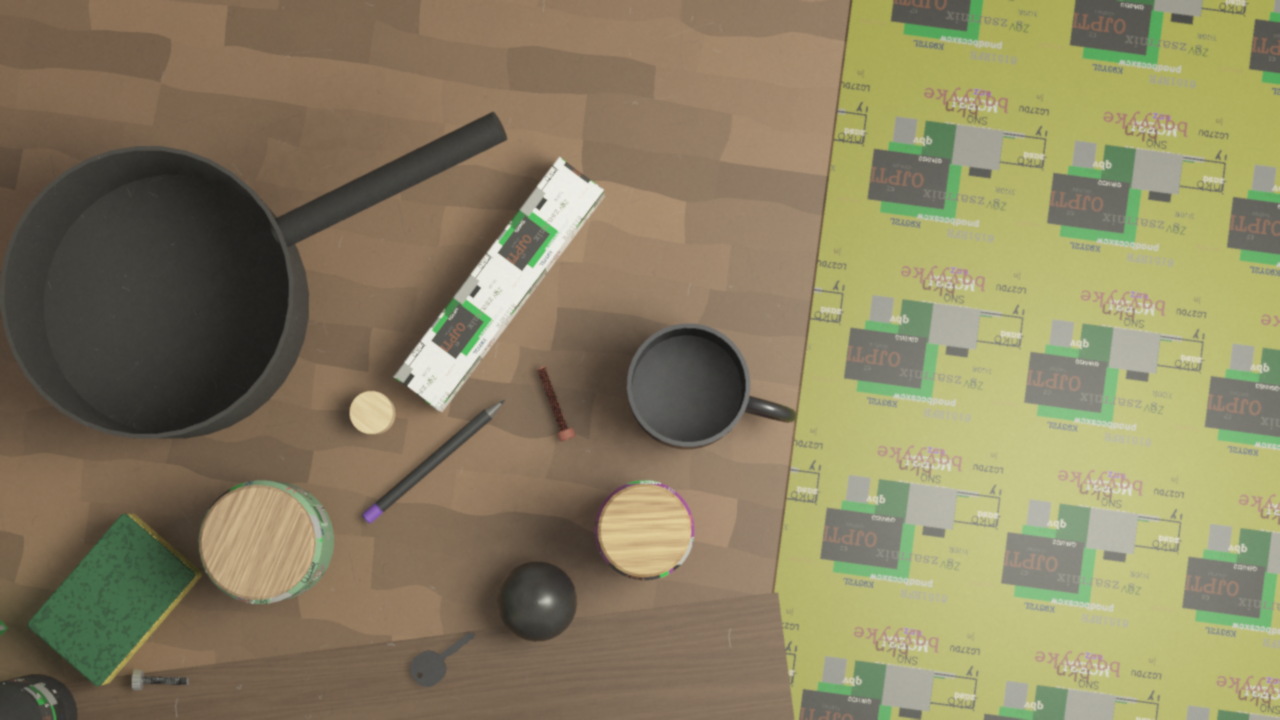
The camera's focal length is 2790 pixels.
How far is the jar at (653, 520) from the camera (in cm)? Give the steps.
Physical size: about 6.6 cm
Endpoints: (609, 565), (679, 495)
Size in the image = sqrt((679 - 609)^2 + (565 - 495)^2) = 99 px
Depth = focal length * physical size / size in the image = 2790 * 6.6 / 99 = 186.0 cm
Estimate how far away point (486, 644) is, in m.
1.996
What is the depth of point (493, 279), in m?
1.969
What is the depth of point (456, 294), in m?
1.968
